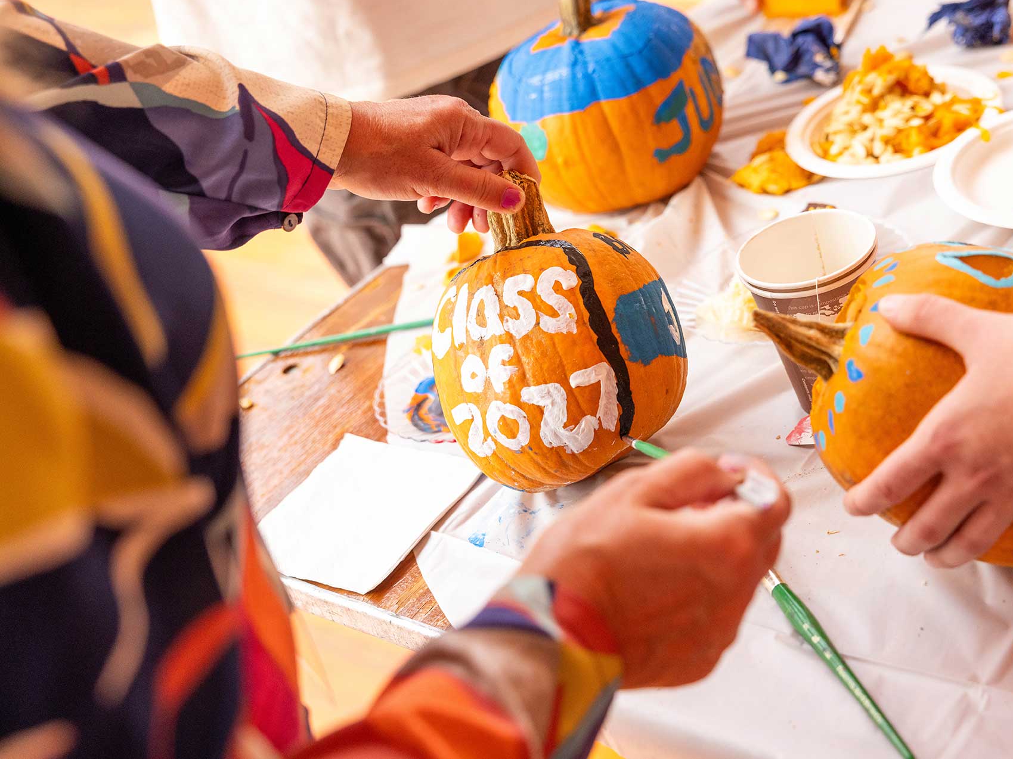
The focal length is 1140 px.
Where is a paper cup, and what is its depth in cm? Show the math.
Location: (806, 270)
Opposite edges: (799, 403), (831, 209)
Size in the image = sqrt((831 - 799)^2 + (403 - 209)^2) = 197 px
Physical size ≈ 11.6 cm
Distance from the camera = focal length * physical size / size in the image = 1140 * 11.6 / 197 = 67.1 cm
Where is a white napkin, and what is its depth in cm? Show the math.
Location: (362, 512)
Opposite edges: (272, 556), (467, 459)
Size in the image = sqrt((467 - 272)^2 + (556 - 459)^2) = 218 px
Physical size ≈ 13.7 cm
Distance from the camera = focal length * physical size / size in the image = 1140 * 13.7 / 218 = 71.6 cm
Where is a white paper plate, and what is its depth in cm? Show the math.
Location: (828, 100)
Opposite edges: (789, 153), (1000, 93)
Size in the image = sqrt((1000 - 789)^2 + (153 - 93)^2) = 219 px
Physical size ≈ 16.8 cm
Distance from the camera = focal length * physical size / size in the image = 1140 * 16.8 / 219 = 87.5 cm
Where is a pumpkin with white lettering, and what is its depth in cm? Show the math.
Location: (555, 351)
Opposite edges: (535, 182), (546, 488)
Size in the image = sqrt((546 - 535)^2 + (488 - 182)^2) = 306 px
Physical size ≈ 17.3 cm
Distance from the camera = focal length * physical size / size in the image = 1140 * 17.3 / 306 = 64.5 cm
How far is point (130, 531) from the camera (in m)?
0.38
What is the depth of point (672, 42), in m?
0.88
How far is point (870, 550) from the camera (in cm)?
59.0
